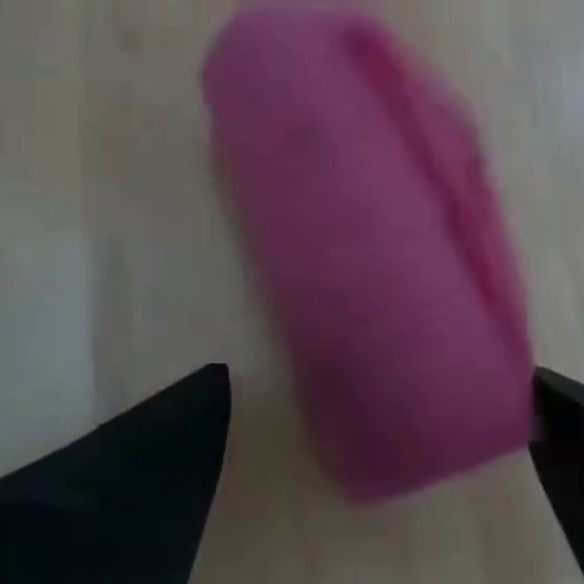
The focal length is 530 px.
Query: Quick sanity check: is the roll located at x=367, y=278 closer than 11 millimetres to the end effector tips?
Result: no
